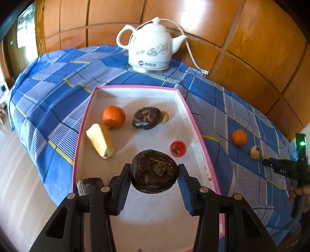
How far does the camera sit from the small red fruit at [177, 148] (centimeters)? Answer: ~17.3 cm
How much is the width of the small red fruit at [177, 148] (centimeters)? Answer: ~2.6 cm
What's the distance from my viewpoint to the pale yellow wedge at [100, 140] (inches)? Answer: ~5.8 in
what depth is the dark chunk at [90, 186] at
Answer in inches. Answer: ~4.3 in
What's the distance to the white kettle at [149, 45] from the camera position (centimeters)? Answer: ~27.8 cm
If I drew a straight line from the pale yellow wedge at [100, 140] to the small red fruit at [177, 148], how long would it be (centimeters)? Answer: ~11.0 cm
